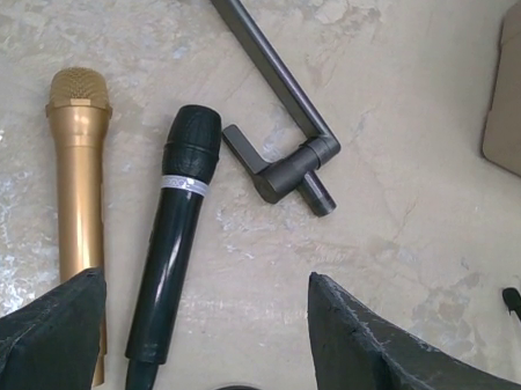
Query: If the goal is alignment with the black microphone at pixel (173, 237), is the correct sideways move for the gripper right or left?
Result: Left
Query: As pictured, is the grey metal handle at pixel (280, 74) to the left or the right of the gripper fingers?
Result: Right
Query: The gold microphone at pixel (80, 179) stays put; if you carried the black microphone at pixel (173, 237) there, would you move it right or left across the image?
Result: Left
Query: Ignoring left and right, is the gold microphone at pixel (80, 179) up or down from the grey metal handle at pixel (280, 74) in the picture?
Result: Down
